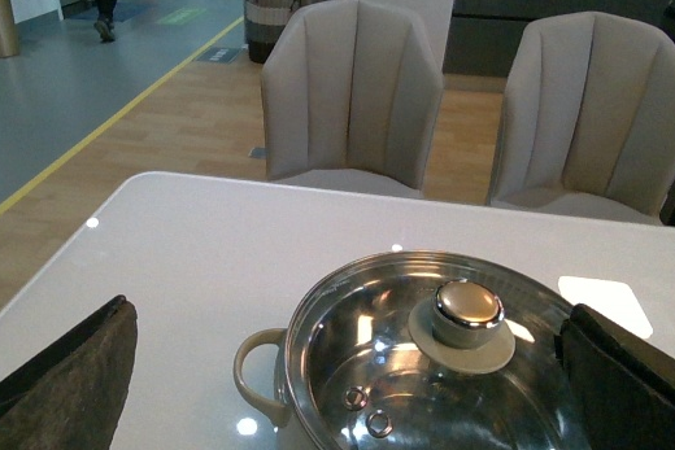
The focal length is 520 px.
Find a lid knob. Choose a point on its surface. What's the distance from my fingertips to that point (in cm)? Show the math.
Where the fingertips would meet: at (343, 317), depth ~ 10.2 cm
Lid knob: at (469, 314), depth ~ 31.9 cm
Ahead = object depth - fingertip depth = 31.9 - 10.2 = 21.7 cm
Right of the fingertips ~ 9.7 cm
Down from the fingertips ~ 4.4 cm
Straight-line distance = sqrt(ahead**2 + right**2 + down**2) = sqrt(21.7**2 + 9.7**2 + 4.4**2) = 24.2 cm
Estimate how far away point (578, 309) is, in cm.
9.8
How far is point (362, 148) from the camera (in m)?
1.50
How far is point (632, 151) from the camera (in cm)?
131.2
